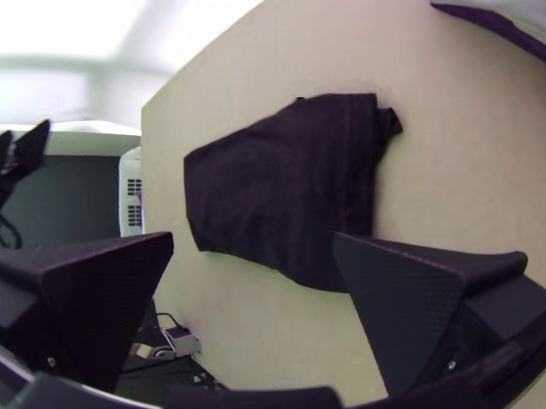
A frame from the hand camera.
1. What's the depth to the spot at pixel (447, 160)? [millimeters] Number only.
191
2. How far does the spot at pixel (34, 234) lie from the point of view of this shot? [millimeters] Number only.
1083
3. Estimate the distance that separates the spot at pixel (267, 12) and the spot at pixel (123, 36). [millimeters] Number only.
349
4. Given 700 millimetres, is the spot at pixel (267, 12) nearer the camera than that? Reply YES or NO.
YES
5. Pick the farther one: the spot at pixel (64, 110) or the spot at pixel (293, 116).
spot at pixel (64, 110)
